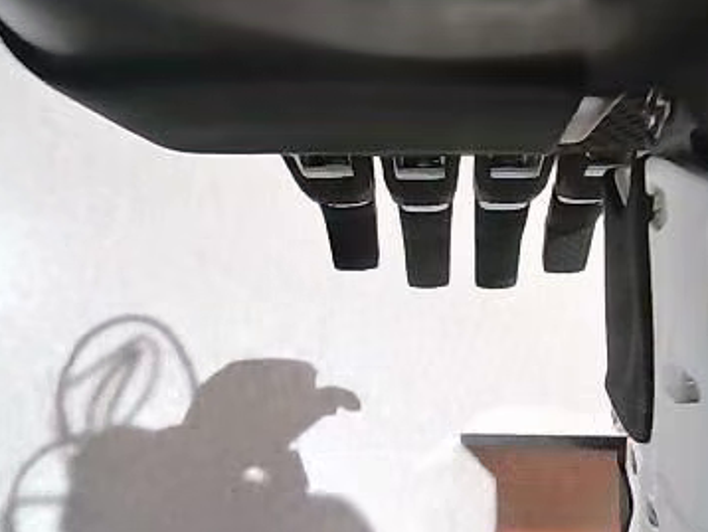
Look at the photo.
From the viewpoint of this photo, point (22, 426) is 19.5 inches away.
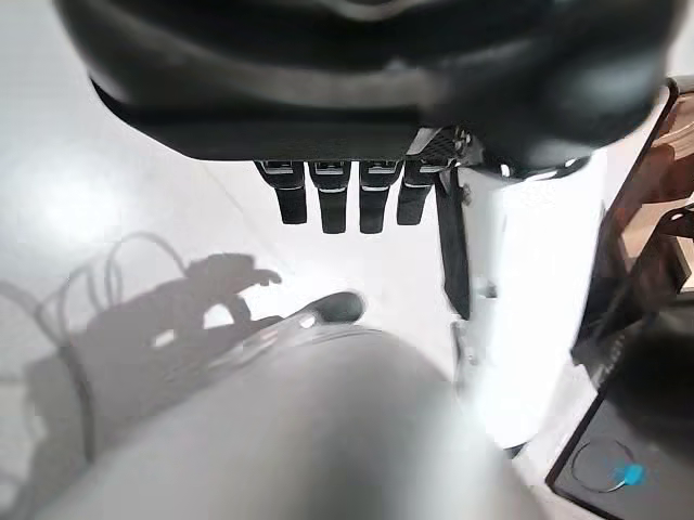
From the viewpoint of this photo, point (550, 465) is 29.5 inches away.
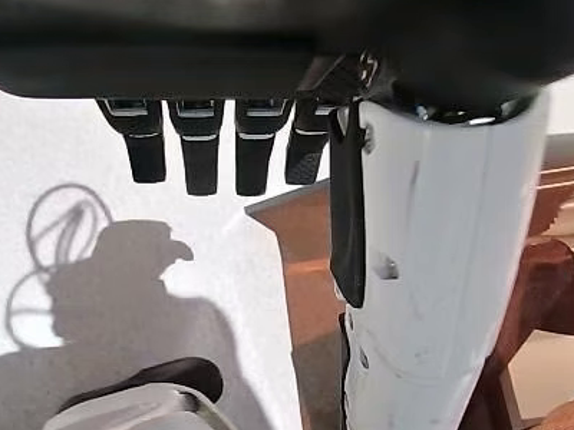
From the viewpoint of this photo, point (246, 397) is 20.9 inches away.
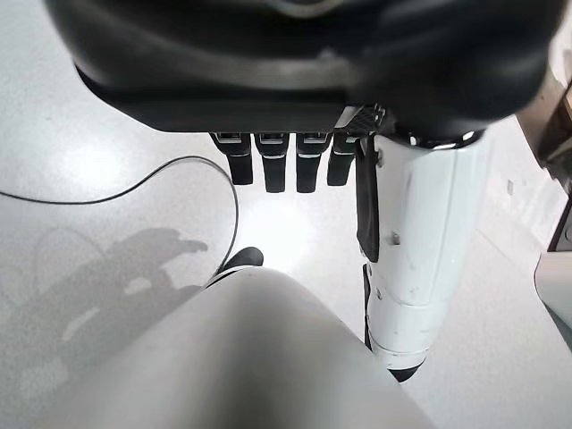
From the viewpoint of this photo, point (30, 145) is 19.8 inches away.
